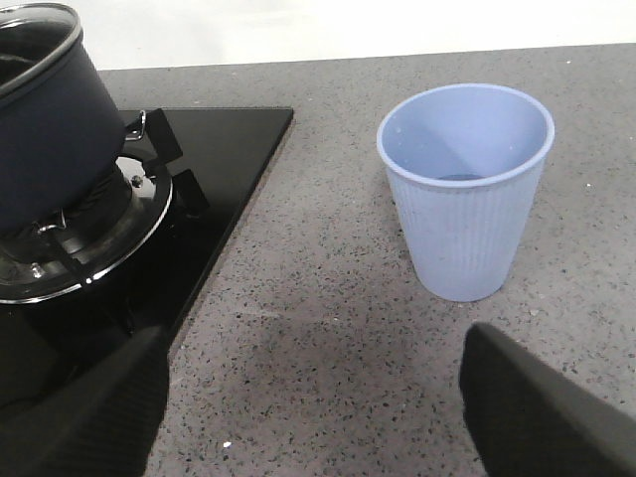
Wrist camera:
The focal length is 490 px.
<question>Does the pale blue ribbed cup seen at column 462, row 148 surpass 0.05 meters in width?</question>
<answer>yes</answer>
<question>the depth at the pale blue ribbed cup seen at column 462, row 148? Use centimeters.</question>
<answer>Somewhere near 28.1 centimeters.</answer>
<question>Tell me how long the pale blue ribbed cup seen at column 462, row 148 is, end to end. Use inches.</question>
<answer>Looks like 4.5 inches.</answer>
